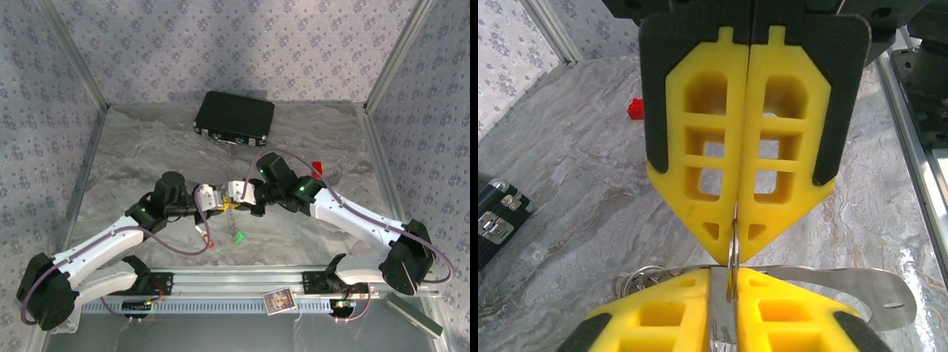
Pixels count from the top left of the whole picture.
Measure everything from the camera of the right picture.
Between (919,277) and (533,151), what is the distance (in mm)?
568

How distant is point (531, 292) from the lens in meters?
0.32

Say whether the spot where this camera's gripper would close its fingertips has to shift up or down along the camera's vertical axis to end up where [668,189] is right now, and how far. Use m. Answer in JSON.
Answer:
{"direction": "up", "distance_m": 0.031}

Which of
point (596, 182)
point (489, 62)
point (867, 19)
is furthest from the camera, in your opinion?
point (489, 62)

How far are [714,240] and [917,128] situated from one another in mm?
355

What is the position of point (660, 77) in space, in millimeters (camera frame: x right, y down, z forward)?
(-14, -24, 70)

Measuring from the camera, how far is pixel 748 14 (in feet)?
0.21

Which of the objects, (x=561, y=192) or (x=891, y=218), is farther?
(x=561, y=192)

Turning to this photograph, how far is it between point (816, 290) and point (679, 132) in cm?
23.4

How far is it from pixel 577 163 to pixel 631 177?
0.11 meters

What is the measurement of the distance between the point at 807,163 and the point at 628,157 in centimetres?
38.5

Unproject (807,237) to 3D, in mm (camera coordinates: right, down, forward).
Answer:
(91, 61, 286)

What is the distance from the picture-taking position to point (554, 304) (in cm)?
30.2

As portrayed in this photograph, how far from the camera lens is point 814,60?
0.07 m

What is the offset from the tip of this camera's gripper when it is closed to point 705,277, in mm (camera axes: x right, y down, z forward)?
(-5, -6, -10)

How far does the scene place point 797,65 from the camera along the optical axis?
66 millimetres

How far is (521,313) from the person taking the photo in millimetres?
304

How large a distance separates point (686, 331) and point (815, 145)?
5.2cm

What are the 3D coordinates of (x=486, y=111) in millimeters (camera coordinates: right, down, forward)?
(-474, -135, 587)

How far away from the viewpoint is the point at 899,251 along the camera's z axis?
0.26 m

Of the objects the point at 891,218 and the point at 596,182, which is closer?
the point at 891,218

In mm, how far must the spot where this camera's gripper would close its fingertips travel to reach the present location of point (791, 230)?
217

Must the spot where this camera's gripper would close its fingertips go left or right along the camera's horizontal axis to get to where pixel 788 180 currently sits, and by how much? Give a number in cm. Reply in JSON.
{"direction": "right", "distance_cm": 1.9}

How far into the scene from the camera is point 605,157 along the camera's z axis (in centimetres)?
44.1

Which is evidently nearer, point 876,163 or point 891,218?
point 891,218

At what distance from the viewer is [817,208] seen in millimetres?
304

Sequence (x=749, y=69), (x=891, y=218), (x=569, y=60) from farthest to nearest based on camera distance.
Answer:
(x=569, y=60), (x=891, y=218), (x=749, y=69)
